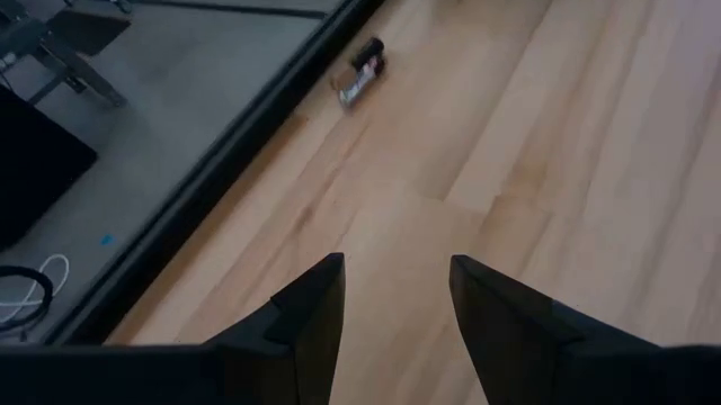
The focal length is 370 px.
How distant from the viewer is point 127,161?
1.789 m

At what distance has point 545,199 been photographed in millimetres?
171

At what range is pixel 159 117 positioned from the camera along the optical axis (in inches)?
75.72

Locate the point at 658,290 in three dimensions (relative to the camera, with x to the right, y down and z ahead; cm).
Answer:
(11.3, 3.2, 13.7)

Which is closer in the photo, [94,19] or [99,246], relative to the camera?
[99,246]

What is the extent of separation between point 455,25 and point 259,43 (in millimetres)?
2039

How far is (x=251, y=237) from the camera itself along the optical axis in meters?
0.211

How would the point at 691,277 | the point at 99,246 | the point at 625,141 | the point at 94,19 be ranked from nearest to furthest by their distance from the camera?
1. the point at 691,277
2. the point at 625,141
3. the point at 99,246
4. the point at 94,19

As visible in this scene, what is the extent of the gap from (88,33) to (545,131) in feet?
12.247

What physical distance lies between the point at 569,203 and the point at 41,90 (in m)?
3.063

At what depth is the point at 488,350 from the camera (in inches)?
3.20

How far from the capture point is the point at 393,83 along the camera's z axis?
0.246 m

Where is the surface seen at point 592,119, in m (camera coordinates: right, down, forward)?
(0.118, -0.045, 0.186)

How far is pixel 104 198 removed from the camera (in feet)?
5.517

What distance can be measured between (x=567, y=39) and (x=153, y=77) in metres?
2.504

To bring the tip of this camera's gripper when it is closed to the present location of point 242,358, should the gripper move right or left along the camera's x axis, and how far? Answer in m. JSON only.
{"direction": "left", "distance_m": 0.023}

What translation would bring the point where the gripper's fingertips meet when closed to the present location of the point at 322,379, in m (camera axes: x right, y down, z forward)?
(-0.019, 0.018, -0.032)

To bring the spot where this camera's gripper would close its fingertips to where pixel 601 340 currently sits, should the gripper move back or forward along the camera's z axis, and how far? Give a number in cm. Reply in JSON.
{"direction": "back", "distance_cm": 5.1}

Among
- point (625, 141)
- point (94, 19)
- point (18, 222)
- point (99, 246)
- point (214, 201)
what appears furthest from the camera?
point (94, 19)

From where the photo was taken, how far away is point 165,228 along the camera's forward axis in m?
0.213

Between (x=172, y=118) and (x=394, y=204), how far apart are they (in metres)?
2.013

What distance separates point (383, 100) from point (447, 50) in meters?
0.059

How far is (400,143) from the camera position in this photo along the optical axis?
0.216m

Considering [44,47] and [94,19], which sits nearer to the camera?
[44,47]

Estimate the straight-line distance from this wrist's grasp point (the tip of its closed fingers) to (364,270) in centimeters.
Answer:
7.1

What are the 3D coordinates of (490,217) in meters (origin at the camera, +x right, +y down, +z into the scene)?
(0.061, 0.005, 0.174)

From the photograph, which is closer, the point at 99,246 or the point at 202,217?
the point at 202,217
